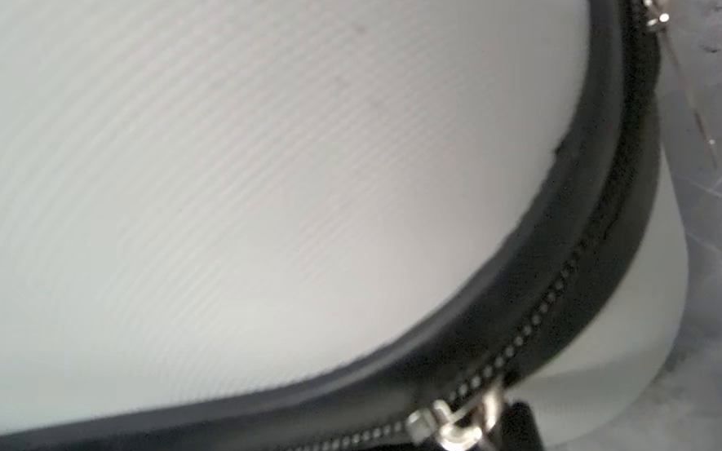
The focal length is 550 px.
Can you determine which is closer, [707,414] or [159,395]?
[159,395]

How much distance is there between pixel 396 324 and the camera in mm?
76

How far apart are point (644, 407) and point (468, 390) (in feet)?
0.340

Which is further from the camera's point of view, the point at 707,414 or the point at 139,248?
the point at 707,414

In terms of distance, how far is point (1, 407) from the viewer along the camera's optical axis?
9.0cm

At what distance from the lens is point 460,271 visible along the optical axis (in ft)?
0.244

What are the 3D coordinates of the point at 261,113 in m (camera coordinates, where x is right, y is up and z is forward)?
(-0.009, 0.010, 0.053)

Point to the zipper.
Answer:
(555,307)

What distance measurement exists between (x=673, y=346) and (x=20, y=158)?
16.7 cm

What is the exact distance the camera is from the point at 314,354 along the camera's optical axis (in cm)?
7.7

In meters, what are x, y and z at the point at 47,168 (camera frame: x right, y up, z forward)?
(-0.027, 0.005, 0.056)

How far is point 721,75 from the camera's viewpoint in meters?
0.182

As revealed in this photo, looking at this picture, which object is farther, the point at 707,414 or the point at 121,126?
the point at 707,414

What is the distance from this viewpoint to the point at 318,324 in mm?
73

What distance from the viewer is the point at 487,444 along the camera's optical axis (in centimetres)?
8.3

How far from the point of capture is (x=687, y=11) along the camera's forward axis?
0.203 meters

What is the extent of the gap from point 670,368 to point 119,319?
0.151 meters

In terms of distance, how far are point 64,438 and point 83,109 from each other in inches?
2.26
